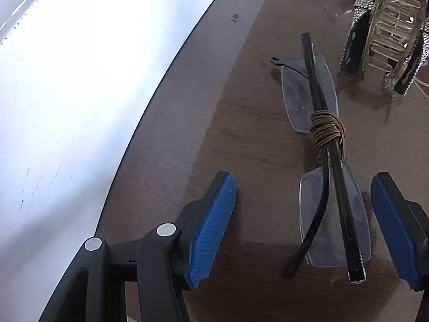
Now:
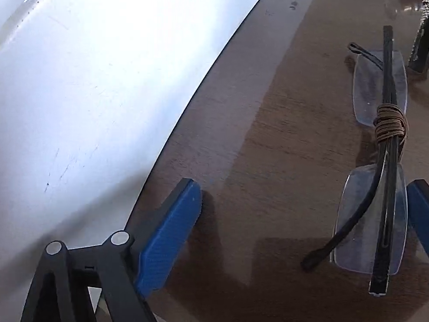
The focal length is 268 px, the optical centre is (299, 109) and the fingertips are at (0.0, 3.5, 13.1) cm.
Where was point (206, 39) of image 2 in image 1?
[153, 58]
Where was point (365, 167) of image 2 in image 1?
[314, 171]
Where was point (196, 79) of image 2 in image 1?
[146, 97]
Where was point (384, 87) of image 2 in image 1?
[313, 95]
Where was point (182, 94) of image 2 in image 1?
[135, 112]
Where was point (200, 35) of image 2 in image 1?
[147, 56]
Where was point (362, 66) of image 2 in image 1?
[288, 76]
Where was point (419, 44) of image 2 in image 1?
[351, 47]
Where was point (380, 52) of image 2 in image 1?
[302, 61]
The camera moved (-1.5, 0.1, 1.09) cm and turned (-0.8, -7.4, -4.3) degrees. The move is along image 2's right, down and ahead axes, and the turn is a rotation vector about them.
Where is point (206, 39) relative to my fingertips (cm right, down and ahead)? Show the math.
Match in image 1: (153, 58)
Lens distortion: too large to triangulate
Depth ≈ 14.3 cm
Right of the camera ≈ -5.4 cm
Down from the camera ≈ -4.0 cm
Offset = (right, down, depth) - fingertips = (-5.4, -4.0, 14.3) - (0.0, 3.5, 13.1) = (-5.4, -7.5, 1.2) cm
Between the fingers? no
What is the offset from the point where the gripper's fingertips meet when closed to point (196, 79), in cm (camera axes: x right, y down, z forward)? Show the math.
Match in image 1: (146, 97)
Lens distortion: too large to triangulate
Depth ≈ 14.6 cm
Right of the camera ≈ -6.0 cm
Down from the camera ≈ -1.7 cm
Offset = (right, down, depth) - fingertips = (-6.0, -1.7, 14.6) - (0.0, 3.5, 13.1) = (-6.0, -5.2, 1.5) cm
Between the fingers? no
